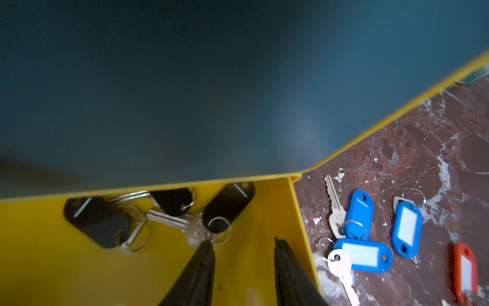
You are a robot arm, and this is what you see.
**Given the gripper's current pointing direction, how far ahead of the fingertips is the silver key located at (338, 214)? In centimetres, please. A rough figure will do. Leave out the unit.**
5

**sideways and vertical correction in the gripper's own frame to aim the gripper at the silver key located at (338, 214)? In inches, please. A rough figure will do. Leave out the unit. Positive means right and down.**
(+3, +1)

